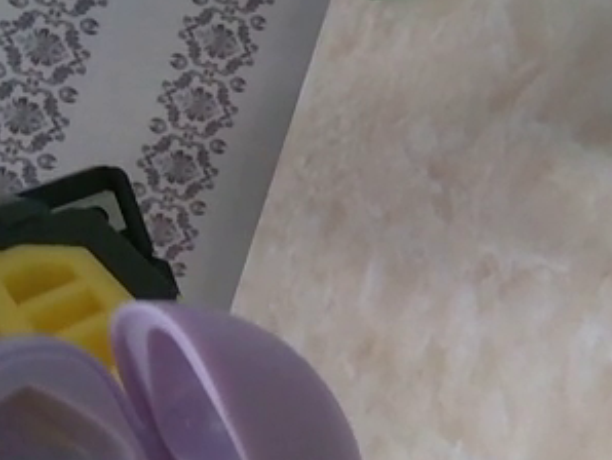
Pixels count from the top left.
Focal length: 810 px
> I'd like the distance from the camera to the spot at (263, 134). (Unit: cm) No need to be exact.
About 78 cm.
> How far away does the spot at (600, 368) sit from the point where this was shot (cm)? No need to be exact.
Depth: 30 cm.
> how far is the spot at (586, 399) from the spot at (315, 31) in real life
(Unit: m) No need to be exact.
Best guess: 0.56 m.
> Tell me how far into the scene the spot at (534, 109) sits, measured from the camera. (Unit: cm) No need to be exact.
39 cm from the camera.
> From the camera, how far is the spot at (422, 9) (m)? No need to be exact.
It's about 0.54 m away.
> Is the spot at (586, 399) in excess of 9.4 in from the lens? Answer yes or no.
yes
